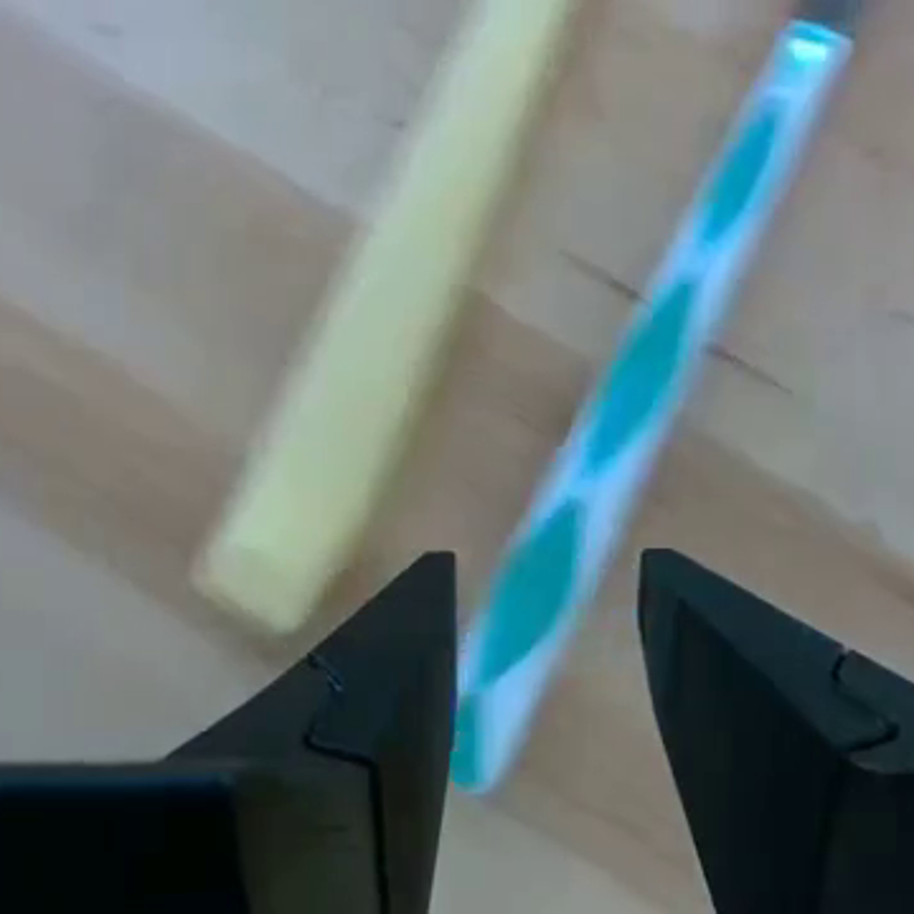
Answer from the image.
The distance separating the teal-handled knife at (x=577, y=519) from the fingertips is 0.013 m.
